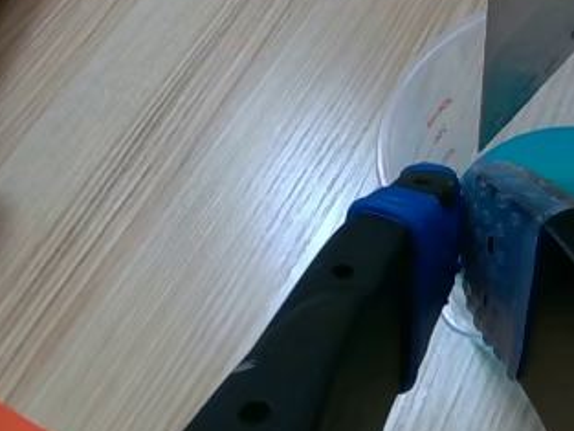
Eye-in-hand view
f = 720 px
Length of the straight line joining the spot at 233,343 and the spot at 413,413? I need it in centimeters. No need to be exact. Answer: 7 cm.
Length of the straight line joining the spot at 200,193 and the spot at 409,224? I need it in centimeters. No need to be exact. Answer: 20 cm.
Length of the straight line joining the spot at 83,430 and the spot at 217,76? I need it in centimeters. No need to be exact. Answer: 16 cm.
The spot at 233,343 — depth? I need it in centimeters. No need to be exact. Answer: 26 cm.
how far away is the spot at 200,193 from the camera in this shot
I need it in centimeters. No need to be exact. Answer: 30 cm.
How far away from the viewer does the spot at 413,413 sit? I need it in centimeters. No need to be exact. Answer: 23 cm.
